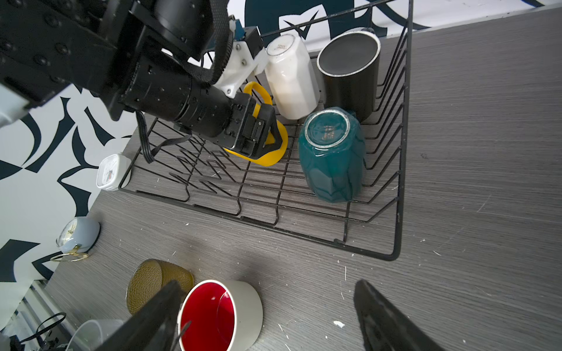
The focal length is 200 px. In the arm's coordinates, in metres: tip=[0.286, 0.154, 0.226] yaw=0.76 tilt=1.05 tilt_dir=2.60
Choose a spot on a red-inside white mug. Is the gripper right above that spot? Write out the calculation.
Red-inside white mug: pixel (219, 316)
Going straight down, the gripper lands at: (334, 294)
Offset right in the picture ≈ -0.178 m
Offset up in the picture ≈ -0.026 m
Picture right, in the arm's axes = (cos(yaw), sin(yaw)) = (cos(0.76), sin(0.76)) = (0.725, 0.689)
Picture up, in the arm's axes = (-sin(yaw), cos(yaw)) = (-0.689, 0.725)
Move = offset right × picture right + offset up × picture up = -0.178 × (0.725, 0.689) + (-0.026) × (-0.689, 0.725) = (-0.111, -0.141) m
Target = tip + move = (0.286, 0.154) + (-0.111, -0.141) = (0.175, 0.013) m
Length of the move = √((-0.111)² + (-0.141)²) = 0.179 m
Lined up (within 0.02 m)? 0.179 ≥ 0.02, so no
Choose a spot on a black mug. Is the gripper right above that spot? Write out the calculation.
Black mug: pixel (350, 76)
Going straight down, the gripper lands at: (334, 294)
Offset right in the picture ≈ 0.076 m
Offset up in the picture ≈ 0.225 m
Picture right, in the arm's axes = (cos(yaw), sin(yaw)) = (cos(0.76), sin(0.76)) = (0.725, 0.689)
Picture up, in the arm's axes = (-sin(yaw), cos(yaw)) = (-0.689, 0.725)
Move = offset right × picture right + offset up × picture up = 0.076 × (0.725, 0.689) + 0.225 × (-0.689, 0.725) = (-0.100, 0.215) m
Target = tip + move = (0.286, 0.154) + (-0.100, 0.215) = (0.186, 0.369) m
Length of the move = √((-0.100)² + 0.215²) = 0.237 m
Lined up (within 0.02 m)? 0.237 ≥ 0.02, so no
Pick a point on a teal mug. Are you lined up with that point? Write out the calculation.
Teal mug: pixel (331, 155)
Going straight down, the gripper lands at: (334, 294)
Offset right in the picture ≈ 0.037 m
Offset up in the picture ≈ 0.116 m
Picture right, in the arm's axes = (cos(yaw), sin(yaw)) = (cos(0.76), sin(0.76)) = (0.725, 0.689)
Picture up, in the arm's axes = (-sin(yaw), cos(yaw)) = (-0.689, 0.725)
Move = offset right × picture right + offset up × picture up = 0.037 × (0.725, 0.689) + 0.116 × (-0.689, 0.725) = (-0.053, 0.110) m
Target = tip + move = (0.286, 0.154) + (-0.053, 0.110) = (0.233, 0.264) m
Length of the move = √((-0.053)² + 0.110²) = 0.122 m
Lined up (within 0.02 m)? 0.122 ≥ 0.02, so no
